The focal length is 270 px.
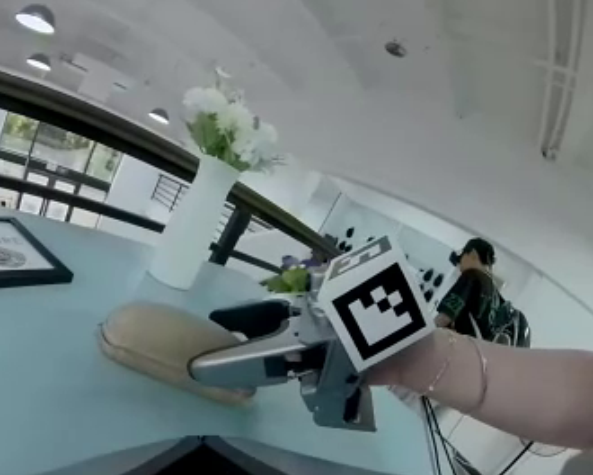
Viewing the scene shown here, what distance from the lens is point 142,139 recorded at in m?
0.59

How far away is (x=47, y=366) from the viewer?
0.431 ft

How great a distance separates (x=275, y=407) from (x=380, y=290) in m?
0.20

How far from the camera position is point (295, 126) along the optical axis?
4.79 meters

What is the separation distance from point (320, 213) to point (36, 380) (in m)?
5.46

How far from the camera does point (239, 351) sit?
0.19m

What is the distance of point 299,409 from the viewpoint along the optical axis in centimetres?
30.6

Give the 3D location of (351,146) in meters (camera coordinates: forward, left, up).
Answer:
(4.207, -0.827, 1.324)

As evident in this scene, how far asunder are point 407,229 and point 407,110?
6.608 ft

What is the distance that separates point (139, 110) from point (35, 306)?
6035 millimetres

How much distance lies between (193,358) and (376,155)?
13.647 ft

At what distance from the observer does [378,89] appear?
4118mm

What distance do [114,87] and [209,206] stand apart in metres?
5.55

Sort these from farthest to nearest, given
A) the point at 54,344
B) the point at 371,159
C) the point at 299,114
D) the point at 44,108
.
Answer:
the point at 299,114
the point at 371,159
the point at 44,108
the point at 54,344

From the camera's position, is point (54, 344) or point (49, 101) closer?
point (54, 344)

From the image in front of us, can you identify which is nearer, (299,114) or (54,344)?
(54,344)

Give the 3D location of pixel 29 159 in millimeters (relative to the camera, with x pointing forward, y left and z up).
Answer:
(3963, 5325, 2072)

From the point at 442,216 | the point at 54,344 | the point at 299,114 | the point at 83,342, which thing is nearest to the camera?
the point at 54,344

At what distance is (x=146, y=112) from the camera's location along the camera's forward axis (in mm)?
4905

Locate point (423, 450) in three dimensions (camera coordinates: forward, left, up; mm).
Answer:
(405, -257, -352)

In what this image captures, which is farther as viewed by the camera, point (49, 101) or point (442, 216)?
point (442, 216)

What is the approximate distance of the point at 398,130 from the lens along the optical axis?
3885 millimetres

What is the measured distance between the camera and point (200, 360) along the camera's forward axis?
18.5cm
